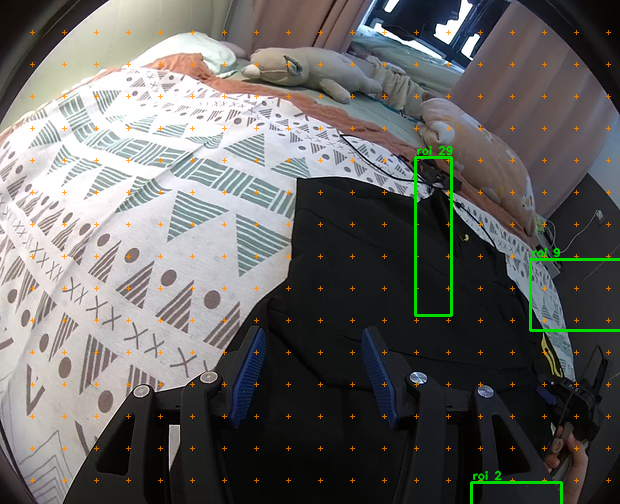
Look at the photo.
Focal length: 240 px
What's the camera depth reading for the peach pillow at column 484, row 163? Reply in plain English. Its depth is about 25 in.
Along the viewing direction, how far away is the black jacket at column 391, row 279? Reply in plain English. I'd estimate 10 in.
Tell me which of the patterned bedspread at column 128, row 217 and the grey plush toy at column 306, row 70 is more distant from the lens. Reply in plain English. The grey plush toy, it's more distant.
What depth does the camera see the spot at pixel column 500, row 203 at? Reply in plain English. It's 27 in away.
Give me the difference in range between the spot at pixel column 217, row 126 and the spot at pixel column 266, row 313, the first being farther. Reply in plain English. Around 7 in, I think.
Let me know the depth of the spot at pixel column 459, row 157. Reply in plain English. The spot at pixel column 459, row 157 sits about 26 in away.
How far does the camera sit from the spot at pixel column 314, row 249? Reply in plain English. Estimated at 9 in.
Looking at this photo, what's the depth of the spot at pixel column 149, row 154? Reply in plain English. 10 in.
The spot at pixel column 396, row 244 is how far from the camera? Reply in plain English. It's 11 in away.
